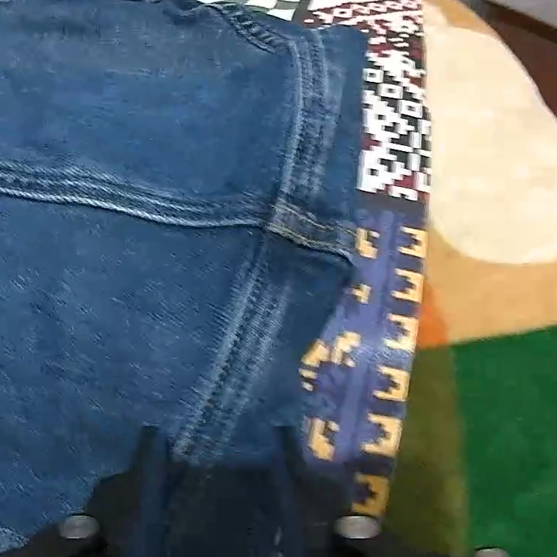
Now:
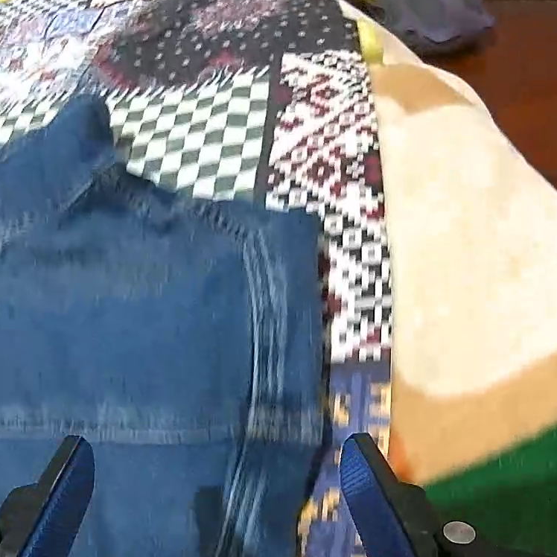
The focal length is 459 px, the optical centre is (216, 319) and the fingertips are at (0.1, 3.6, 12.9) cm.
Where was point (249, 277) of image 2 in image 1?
[297, 66]
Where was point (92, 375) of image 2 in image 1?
[67, 136]
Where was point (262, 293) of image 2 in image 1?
[312, 83]
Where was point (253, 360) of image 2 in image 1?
[288, 150]
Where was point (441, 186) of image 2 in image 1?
[478, 88]
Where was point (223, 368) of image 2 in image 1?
[245, 157]
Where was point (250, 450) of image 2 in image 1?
[272, 247]
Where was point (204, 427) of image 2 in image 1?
[212, 209]
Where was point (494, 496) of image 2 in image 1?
[525, 374]
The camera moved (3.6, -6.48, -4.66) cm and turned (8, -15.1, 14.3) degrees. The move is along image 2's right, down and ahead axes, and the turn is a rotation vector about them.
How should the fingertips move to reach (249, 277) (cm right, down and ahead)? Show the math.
Match in image 1: (297, 66)
Lens distortion: too large to triangulate
Estimated depth ≈ 22.2 cm
Right of the camera = (x - centre x) * depth / focal length = (249 - 216) * 22.2 / 459 = 1.6 cm
Down from the camera = (y - centre y) * depth / focal length = (277 - 319) * 22.2 / 459 = -2.0 cm
Offset = (right, down, depth) - fingertips = (1.6, -2.0, 22.2) - (0.1, 3.6, 12.9) = (1.5, -5.6, 9.3) cm
Would the fingertips close on that exact spot? no
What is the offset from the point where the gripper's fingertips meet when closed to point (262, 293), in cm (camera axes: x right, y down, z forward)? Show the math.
Match in image 1: (312, 83)
Lens distortion: too large to triangulate
Estimated depth ≈ 21.4 cm
Right of the camera = (x - centre x) * depth / focal length = (262 - 216) * 21.4 / 459 = 2.1 cm
Down from the camera = (y - centre y) * depth / focal length = (293 - 319) * 21.4 / 459 = -1.2 cm
Offset = (right, down, depth) - fingertips = (2.1, -1.2, 21.4) - (0.1, 3.6, 12.9) = (2.0, -4.8, 8.5) cm
Would the fingertips close on that exact spot? no
